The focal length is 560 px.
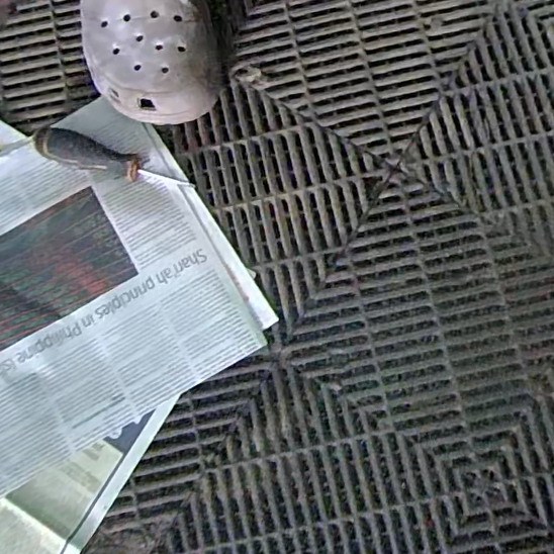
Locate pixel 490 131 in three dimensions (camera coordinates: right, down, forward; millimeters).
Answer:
(199, -135, 522)

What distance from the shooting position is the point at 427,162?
51.8 centimetres

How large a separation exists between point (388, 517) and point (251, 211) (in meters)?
0.288

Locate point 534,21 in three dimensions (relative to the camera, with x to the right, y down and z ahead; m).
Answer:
(0.249, -0.247, 0.543)

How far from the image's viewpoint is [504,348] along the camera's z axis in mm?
487

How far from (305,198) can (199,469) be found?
10.08 inches

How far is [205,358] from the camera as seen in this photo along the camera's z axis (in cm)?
48.8

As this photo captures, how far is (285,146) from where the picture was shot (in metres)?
0.529

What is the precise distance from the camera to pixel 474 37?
0.540 m

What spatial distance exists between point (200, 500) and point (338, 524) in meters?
0.116

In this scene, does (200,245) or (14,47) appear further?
(14,47)

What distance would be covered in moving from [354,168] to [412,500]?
0.294 meters

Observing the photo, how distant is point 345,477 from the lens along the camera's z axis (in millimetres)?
471

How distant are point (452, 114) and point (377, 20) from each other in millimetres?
120

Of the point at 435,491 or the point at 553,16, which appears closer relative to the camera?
the point at 435,491

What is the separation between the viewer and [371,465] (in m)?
0.472

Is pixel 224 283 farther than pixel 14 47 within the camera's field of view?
No

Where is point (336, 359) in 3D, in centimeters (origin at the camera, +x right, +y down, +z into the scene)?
(5.2, 7.2, 49.2)

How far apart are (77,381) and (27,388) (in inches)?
1.73

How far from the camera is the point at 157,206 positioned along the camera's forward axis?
1.685 ft

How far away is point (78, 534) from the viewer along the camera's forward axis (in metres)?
0.460
